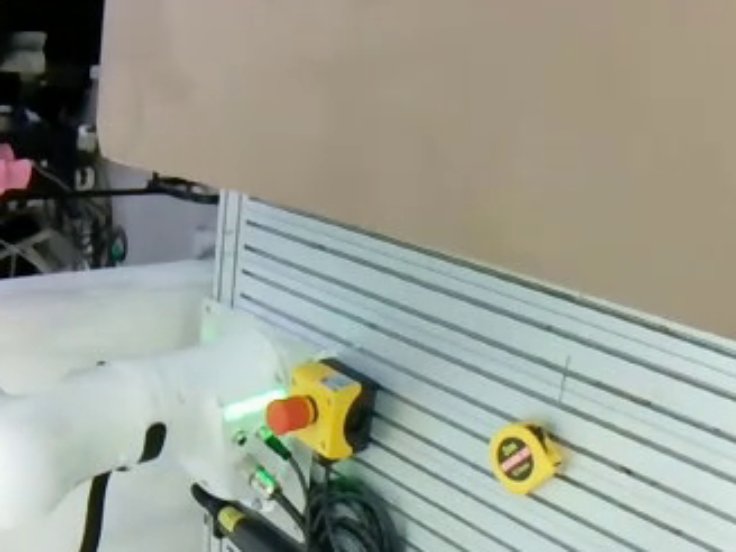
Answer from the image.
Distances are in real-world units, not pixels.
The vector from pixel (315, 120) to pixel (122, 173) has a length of two hundred thirty-seven centimetres.
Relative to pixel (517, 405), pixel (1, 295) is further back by one hundred eighteen centimetres.
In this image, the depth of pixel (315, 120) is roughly sixty-four centimetres.
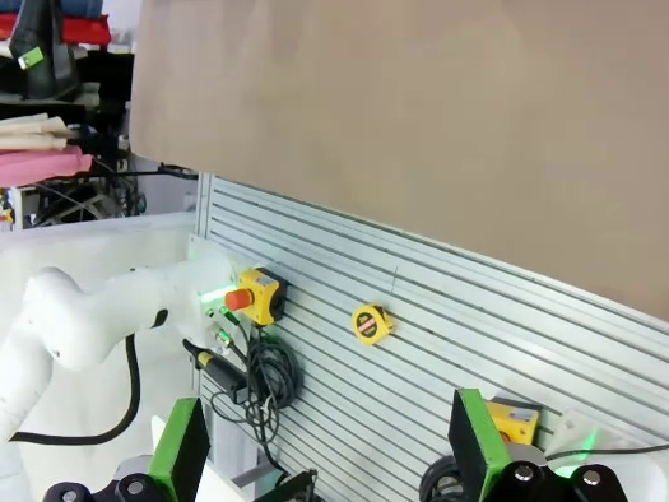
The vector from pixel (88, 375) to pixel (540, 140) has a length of two hundred one centimetres.
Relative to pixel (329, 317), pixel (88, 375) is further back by one hundred two centimetres.
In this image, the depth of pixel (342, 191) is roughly fifty-four centimetres.
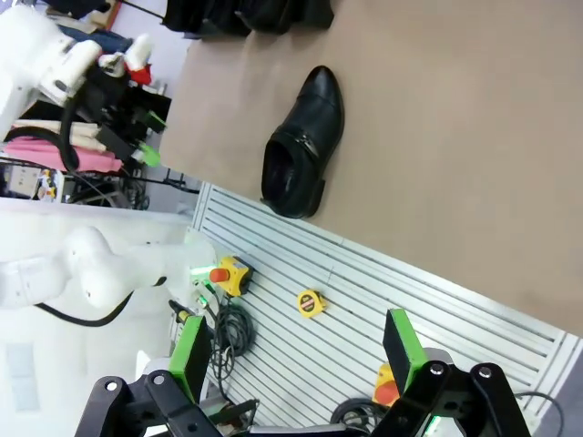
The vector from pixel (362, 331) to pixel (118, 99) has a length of sixty-one centimetres.
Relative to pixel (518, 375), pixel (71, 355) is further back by one hundred eighteen centimetres.
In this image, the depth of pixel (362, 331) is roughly sixty-five centimetres.
